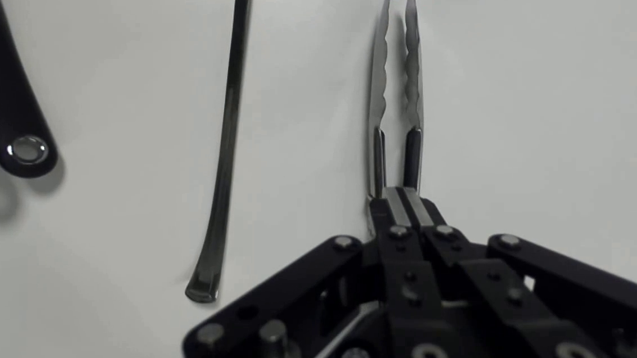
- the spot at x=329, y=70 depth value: 22.2 cm.
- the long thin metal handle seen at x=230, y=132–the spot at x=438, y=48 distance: 13.3 cm.
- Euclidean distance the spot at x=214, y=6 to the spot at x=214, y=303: 16.8 cm.
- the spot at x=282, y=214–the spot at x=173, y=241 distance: 6.3 cm.
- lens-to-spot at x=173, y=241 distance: 21.8 cm.
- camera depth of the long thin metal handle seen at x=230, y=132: 21.7 cm.
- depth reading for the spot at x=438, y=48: 22.8 cm.
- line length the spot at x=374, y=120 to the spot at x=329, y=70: 3.9 cm.
